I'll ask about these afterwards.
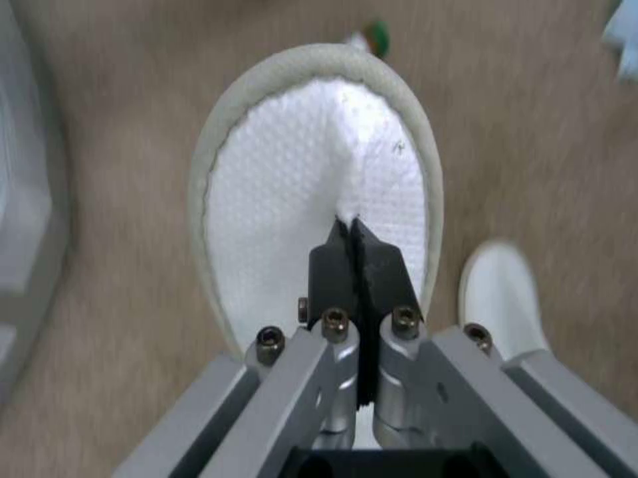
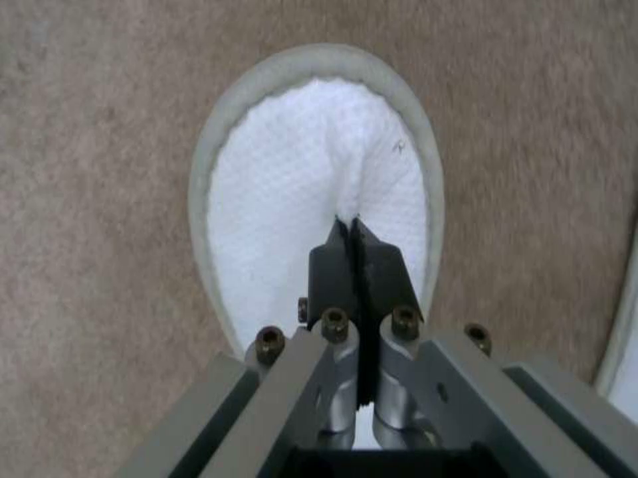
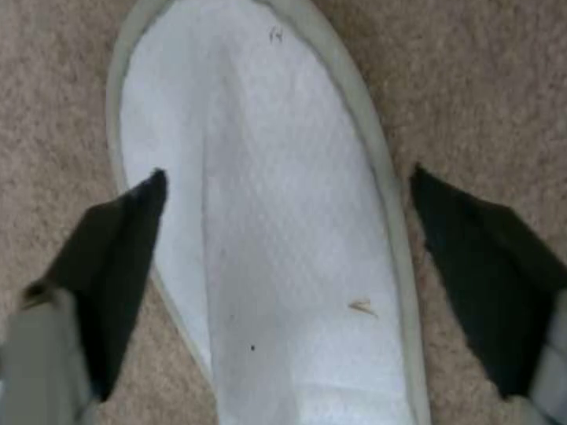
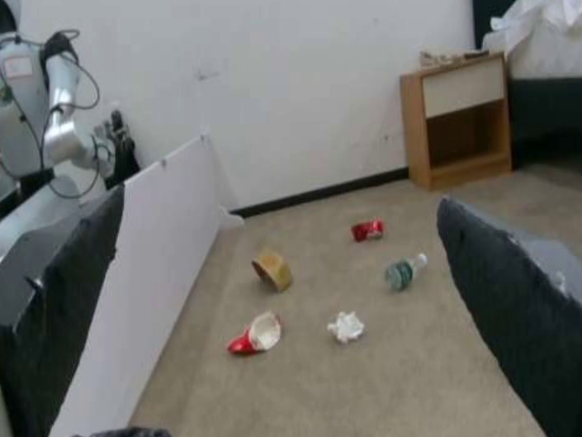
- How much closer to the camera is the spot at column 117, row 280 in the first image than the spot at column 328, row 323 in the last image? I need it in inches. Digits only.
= 30.2
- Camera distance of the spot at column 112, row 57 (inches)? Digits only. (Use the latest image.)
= 84.8
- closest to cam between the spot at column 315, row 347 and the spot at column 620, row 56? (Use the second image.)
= spot at column 315, row 347
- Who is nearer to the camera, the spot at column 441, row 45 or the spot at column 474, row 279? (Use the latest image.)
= spot at column 474, row 279
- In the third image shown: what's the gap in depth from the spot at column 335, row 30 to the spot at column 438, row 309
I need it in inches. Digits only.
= 1.1
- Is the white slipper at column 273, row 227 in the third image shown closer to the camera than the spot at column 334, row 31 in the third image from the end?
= Yes.
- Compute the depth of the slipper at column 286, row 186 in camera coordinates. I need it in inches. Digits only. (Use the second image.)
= 5.9
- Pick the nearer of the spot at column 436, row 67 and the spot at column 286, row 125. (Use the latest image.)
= spot at column 436, row 67
